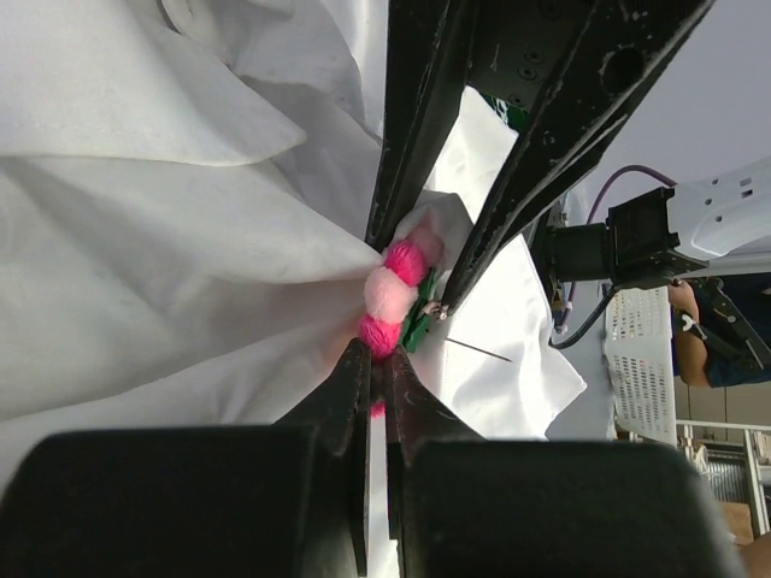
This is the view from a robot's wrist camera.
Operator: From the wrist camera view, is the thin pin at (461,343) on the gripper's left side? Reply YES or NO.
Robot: NO
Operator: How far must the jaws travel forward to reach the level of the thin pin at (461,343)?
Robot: 10.4 cm
